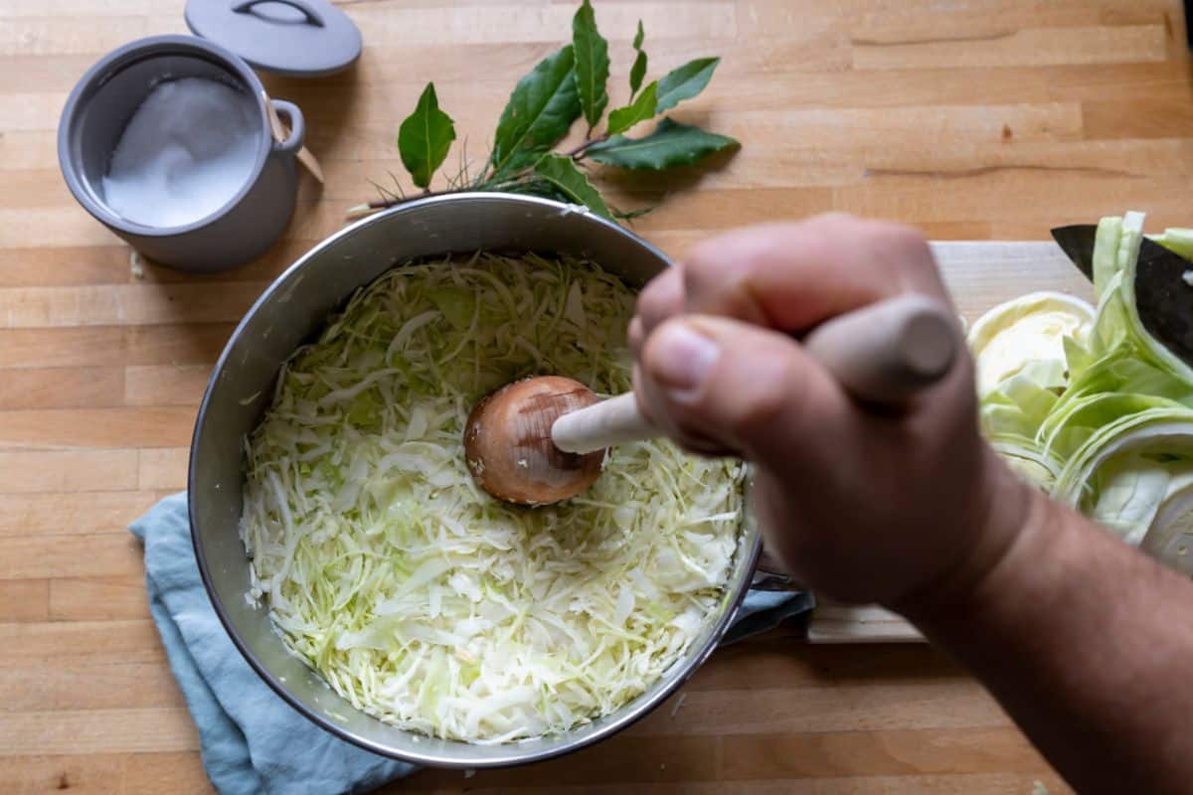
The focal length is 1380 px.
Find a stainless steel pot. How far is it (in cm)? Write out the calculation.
Position in the image: (298, 327)
Opposite edges: (370, 746), (413, 203)
Size in the image = √((413 − 370)² + (746 − 203)²) = 545 px
Actual size ≈ 25.6 cm
Distance from the camera = focal length × actual size ÷ size in the image = 1380 × 25.6 ÷ 545 = 64.8 cm
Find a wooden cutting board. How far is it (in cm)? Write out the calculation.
Position in the image: (972, 299)
Opposite edges: (847, 643), (1019, 245)
Size in the image = √((1019 − 847)² + (643 − 245)²) = 434 px
Actual size ≈ 23.0 cm
Distance from the camera = focal length × actual size ÷ size in the image = 1380 × 23.0 ÷ 434 = 73.1 cm
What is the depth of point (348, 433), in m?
0.686
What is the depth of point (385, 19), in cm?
76.1
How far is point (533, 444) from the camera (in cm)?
63.4
